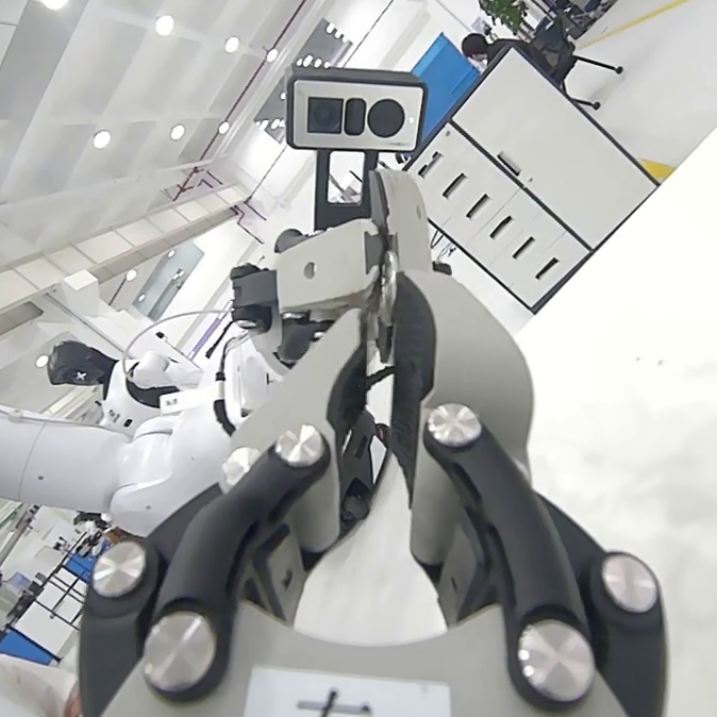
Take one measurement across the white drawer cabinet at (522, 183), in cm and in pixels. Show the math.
True span ≈ 72.5 cm
Endpoints: (463, 251), (585, 113)
Span in pixels = √((585 − 463)² + (251 − 113)²) = 184 px
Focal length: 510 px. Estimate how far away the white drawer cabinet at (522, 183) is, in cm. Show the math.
Depth = focal length × true span / span in pixels = 510 × 72.5 / 184 = 201.0 cm
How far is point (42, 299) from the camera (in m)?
5.204
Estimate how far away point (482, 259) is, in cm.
223.3
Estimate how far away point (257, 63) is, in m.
6.224
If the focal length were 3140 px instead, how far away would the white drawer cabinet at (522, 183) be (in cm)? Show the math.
Depth = focal length × true span / span in pixels = 3140 × 72.5 / 184 = 1237.2 cm
